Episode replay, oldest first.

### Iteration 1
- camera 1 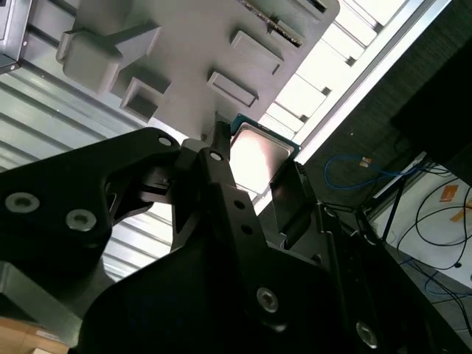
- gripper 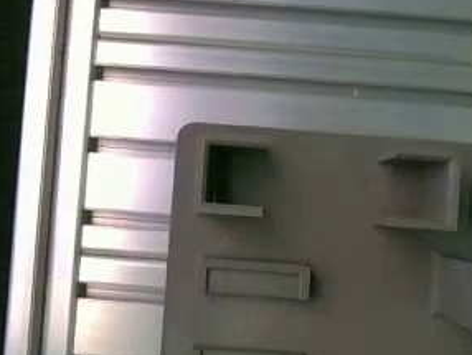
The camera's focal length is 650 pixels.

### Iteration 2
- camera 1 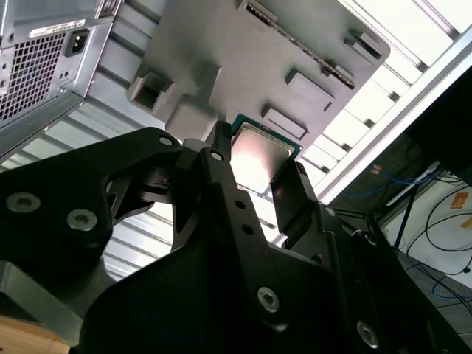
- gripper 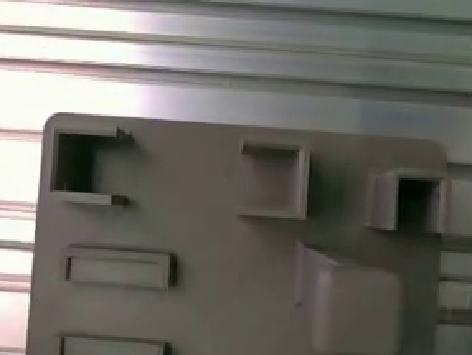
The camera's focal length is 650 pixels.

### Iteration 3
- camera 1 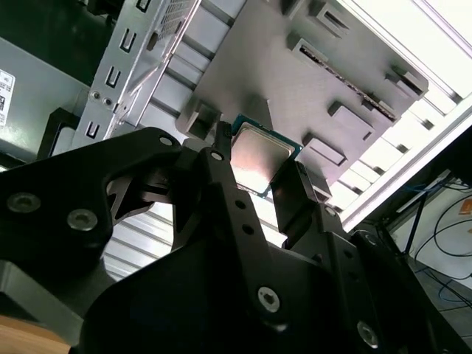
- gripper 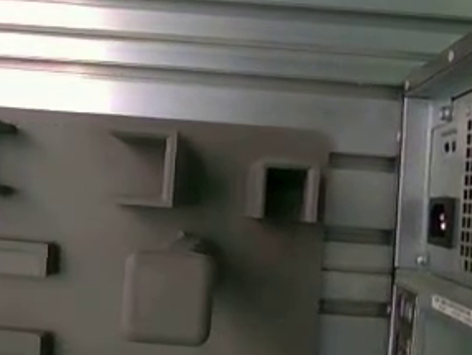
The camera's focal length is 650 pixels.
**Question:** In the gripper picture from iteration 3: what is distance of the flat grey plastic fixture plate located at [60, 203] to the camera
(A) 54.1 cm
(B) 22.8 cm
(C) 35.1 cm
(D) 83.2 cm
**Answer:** C

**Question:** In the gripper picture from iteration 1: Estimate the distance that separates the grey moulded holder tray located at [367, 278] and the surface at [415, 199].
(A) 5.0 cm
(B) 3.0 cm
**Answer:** A

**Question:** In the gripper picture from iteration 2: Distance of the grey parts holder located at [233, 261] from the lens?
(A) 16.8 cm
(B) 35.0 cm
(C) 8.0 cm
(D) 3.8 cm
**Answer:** B

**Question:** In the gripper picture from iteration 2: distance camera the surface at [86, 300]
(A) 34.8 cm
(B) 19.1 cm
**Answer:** A

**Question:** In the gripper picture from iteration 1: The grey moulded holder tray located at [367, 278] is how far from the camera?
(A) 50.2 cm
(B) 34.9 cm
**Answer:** B

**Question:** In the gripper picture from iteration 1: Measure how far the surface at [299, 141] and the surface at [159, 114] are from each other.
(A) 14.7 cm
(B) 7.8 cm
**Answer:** B

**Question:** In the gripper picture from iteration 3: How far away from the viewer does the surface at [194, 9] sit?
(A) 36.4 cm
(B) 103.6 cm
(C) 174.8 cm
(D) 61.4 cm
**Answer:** A

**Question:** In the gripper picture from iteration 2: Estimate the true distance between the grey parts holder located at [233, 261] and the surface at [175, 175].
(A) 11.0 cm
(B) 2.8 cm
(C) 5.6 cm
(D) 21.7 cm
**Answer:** C

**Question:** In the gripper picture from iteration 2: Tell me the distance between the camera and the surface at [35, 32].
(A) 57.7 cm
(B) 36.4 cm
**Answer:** B

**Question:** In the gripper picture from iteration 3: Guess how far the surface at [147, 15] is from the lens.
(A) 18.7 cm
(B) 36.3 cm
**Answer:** B

